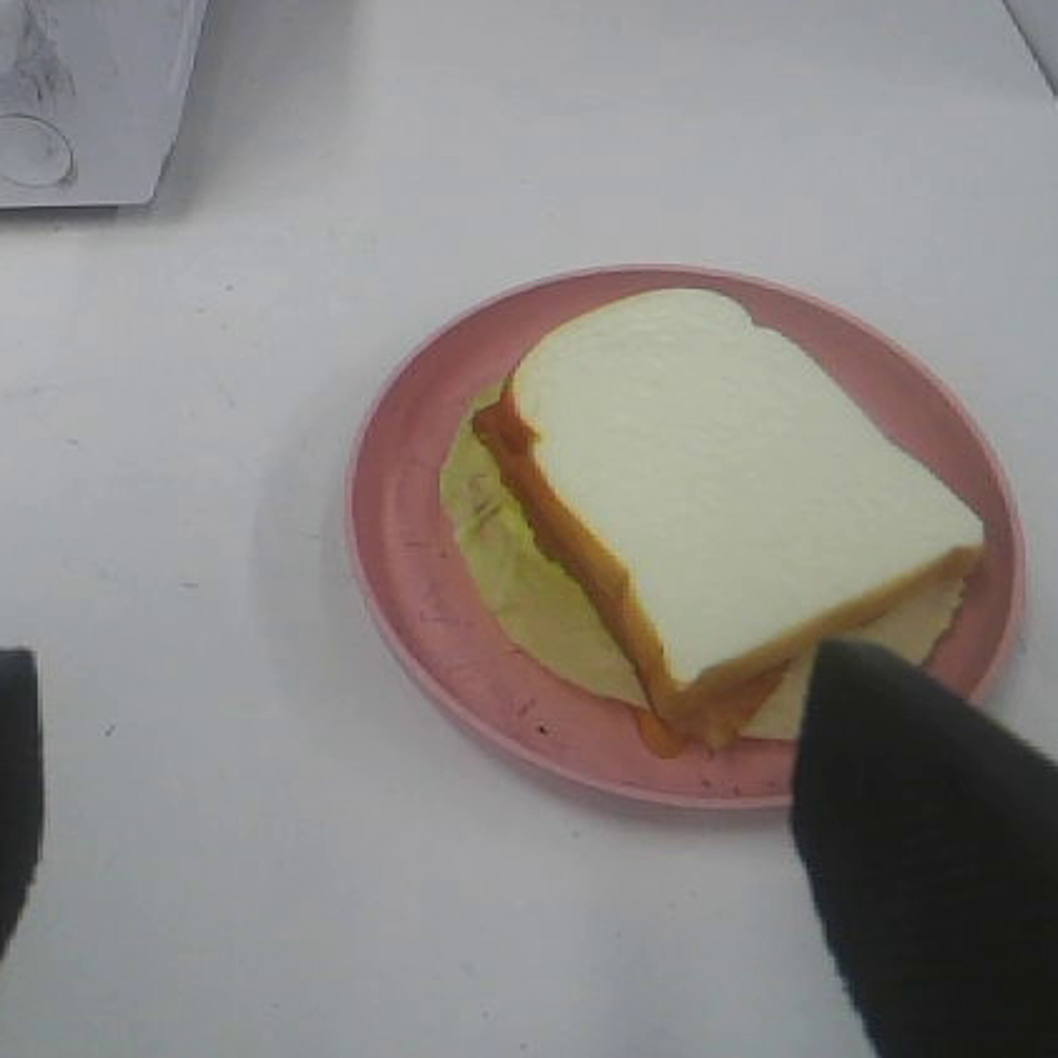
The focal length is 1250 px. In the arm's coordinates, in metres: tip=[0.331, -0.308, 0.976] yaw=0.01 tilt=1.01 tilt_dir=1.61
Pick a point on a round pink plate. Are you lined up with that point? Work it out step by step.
Round pink plate: pixel (415, 571)
Spot straight below the gripper: below the picture
Gap right in the picture ≈ -0.006 m
Gap up in the picture ≈ 0.158 m
Picture right, in the arm's axes = (cos(yaw), sin(yaw)) = (cos(0.01), sin(0.01)) = (1.000, 0.010)
Picture up, in the arm's axes = (-sin(yaw), cos(yaw)) = (-0.010, 1.000)
Move = gap right × picture right + gap up × picture up = -0.006 × (1.000, 0.010) + 0.158 × (-0.010, 1.000) = (-0.008, 0.158) m
Target = tip + move = (0.331, -0.308) + (-0.008, 0.158) = (0.323, -0.150) m
Distance to move = √((-0.008)² + 0.158²) = 0.158 m
Lined up (within 0.02 m)? 0.158 ≥ 0.02, so no
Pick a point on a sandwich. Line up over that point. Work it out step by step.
Sandwich: pixel (722, 493)
Spot straight below the gripper: below the picture
Gap right in the picture ≈ 0.087 m
Gap up in the picture ≈ 0.158 m
Picture right, in the arm's axes = (cos(yaw), sin(yaw)) = (cos(0.01), sin(0.01)) = (1.000, 0.010)
Picture up, in the arm's axes = (-sin(yaw), cos(yaw)) = (-0.010, 1.000)
Move = gap right × picture right + gap up × picture up = 0.087 × (1.000, 0.010) + 0.158 × (-0.010, 1.000) = (0.085, 0.159) m
Target = tip + move = (0.331, -0.308) + (0.085, 0.159) = (0.416, -0.149) m
Distance to move = √(0.085² + 0.159²) = 0.180 m
Lined up before moving (within 0.02 m)? 0.180 ≥ 0.02, so no
